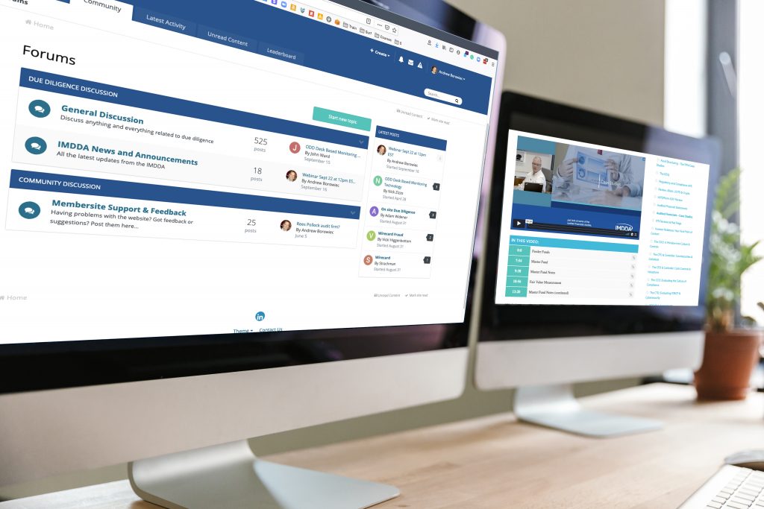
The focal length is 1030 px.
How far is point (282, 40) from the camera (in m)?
1.114
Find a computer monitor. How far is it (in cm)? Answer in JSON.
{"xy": [592, 260], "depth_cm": 151.0}
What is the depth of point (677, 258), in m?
1.621
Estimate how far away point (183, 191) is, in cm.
105.5
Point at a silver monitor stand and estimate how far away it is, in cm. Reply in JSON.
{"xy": [572, 413], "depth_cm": 166.5}
